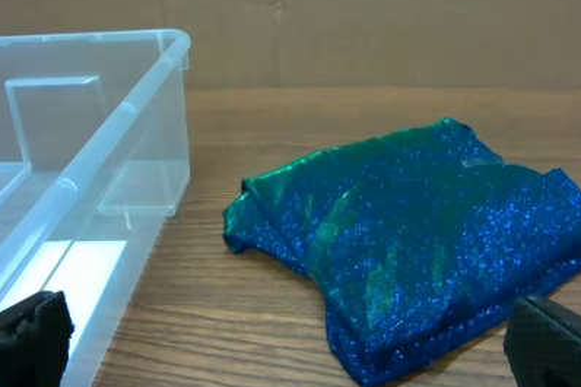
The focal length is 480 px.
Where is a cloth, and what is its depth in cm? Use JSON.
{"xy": [429, 232], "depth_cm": 30.4}
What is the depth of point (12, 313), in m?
0.079
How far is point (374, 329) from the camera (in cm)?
25.5
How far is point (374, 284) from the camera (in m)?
0.275
